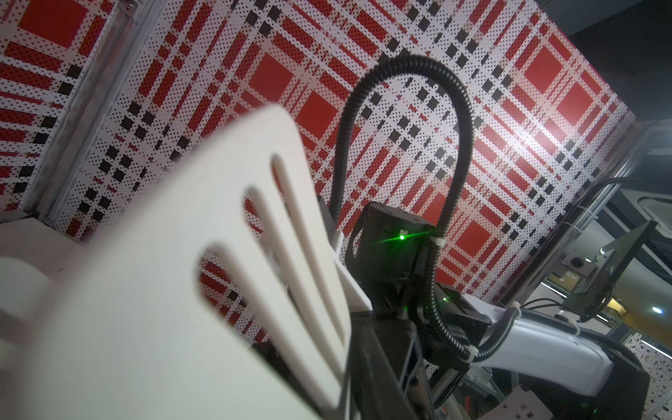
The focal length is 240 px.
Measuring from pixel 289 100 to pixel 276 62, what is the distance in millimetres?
72

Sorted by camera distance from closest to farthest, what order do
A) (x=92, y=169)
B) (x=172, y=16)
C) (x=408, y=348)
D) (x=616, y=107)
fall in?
(x=408, y=348) → (x=172, y=16) → (x=92, y=169) → (x=616, y=107)

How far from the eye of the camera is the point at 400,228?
20.7 cm

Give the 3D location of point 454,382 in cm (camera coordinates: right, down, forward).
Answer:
(31.1, 45.3, 65.1)

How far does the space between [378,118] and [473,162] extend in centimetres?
24.6

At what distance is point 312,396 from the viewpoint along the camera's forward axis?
0.216 ft

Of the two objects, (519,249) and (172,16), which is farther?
(519,249)

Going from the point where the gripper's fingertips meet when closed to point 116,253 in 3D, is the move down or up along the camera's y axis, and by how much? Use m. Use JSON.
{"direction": "up", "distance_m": 0.045}

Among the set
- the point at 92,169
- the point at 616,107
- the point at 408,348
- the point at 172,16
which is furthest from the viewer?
the point at 616,107

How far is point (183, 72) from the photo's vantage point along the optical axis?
0.48 m

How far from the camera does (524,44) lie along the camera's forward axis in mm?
516

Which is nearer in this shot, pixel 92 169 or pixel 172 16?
pixel 172 16

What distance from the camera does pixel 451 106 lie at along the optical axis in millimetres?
530

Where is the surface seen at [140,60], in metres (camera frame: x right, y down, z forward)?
(-0.398, -0.272, 0.467)

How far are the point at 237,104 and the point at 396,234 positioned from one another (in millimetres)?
448

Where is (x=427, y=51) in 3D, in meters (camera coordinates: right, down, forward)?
(0.183, -0.308, 0.502)

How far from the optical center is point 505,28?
1.661 ft

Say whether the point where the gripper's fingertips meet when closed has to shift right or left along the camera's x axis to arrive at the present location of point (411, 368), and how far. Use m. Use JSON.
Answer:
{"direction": "right", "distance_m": 0.037}

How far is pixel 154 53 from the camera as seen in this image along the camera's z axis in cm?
46.7

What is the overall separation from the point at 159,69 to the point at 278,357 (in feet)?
1.89

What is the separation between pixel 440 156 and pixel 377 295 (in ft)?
1.41

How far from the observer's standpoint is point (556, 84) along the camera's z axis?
0.54 m

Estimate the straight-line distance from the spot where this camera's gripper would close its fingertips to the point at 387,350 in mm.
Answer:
47

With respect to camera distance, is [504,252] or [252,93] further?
[504,252]

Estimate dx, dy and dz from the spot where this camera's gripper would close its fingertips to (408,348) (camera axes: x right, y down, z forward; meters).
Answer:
(0.037, 0.020, 0.032)

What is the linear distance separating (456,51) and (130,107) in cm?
69.0

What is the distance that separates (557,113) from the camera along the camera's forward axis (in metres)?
0.55
